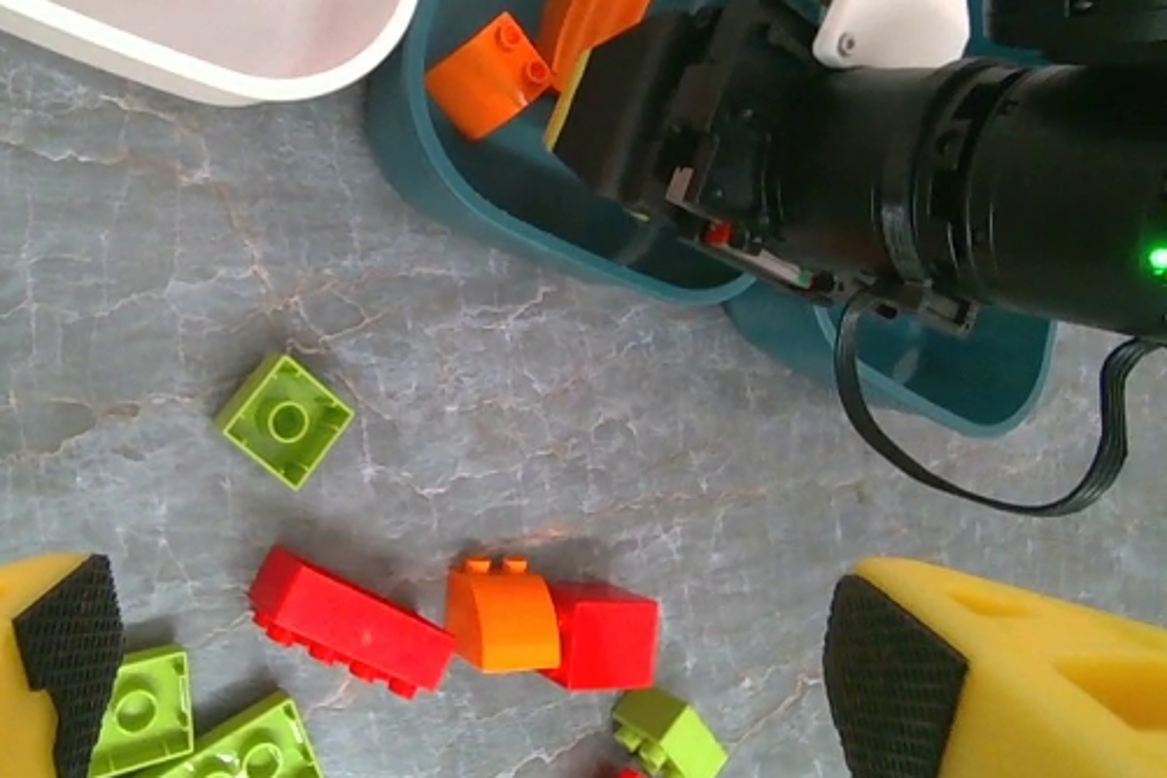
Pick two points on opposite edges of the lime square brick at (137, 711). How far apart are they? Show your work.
True span ≈ 3.5 cm
Opposite edges: (133, 654), (142, 768)
Span in the image = sqrt((142 - 133)^2 + (768 - 654)^2) = 114 px
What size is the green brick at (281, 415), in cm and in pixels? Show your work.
True span ≈ 3.5 cm
Opposite edges: (242, 384), (326, 451)
Span in the image = sqrt((326 - 242)^2 + (451 - 384)^2) = 107 px
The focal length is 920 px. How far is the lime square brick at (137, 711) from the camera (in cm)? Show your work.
Depth = focal length * true span / span in the image = 920 * 3.5 / 114 = 28.2 cm
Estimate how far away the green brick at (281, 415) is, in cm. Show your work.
Depth = focal length * true span / span in the image = 920 * 3.5 / 107 = 30.1 cm
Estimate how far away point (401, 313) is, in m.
0.340
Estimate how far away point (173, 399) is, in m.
0.300
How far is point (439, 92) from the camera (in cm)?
34.4
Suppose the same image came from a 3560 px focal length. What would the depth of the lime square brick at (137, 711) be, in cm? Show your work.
Depth = focal length * true span / span in the image = 3560 * 3.5 / 114 = 109.3 cm
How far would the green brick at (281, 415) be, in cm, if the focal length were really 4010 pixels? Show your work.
Depth = focal length * true span / span in the image = 4010 * 3.5 / 107 = 131.2 cm
